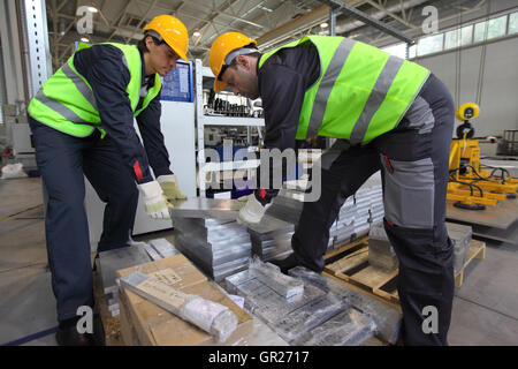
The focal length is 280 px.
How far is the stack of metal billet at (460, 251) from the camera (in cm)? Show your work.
Edges: (447, 222), (456, 275)
Actual size ~ 35.9 cm
Apparent size = sqrt((456 - 447)**2 + (275 - 222)**2) = 54 px
Distance = focal length * actual size / apparent size = 280 * 35.9 / 54 = 186.1 cm
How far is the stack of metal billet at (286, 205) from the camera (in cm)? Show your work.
Edges: (273, 200), (301, 210)
Actual size ~ 23.7 cm
Apparent size = sqrt((301 - 273)**2 + (210 - 200)**2) = 30 px
Distance = focal length * actual size / apparent size = 280 * 23.7 / 30 = 221.2 cm
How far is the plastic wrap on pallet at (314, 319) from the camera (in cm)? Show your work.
Edges: (280, 335), (337, 298)
Actual size ~ 31.5 cm
Apparent size = sqrt((337 - 280)**2 + (335 - 298)**2) = 68 px
Distance = focal length * actual size / apparent size = 280 * 31.5 / 68 = 129.7 cm
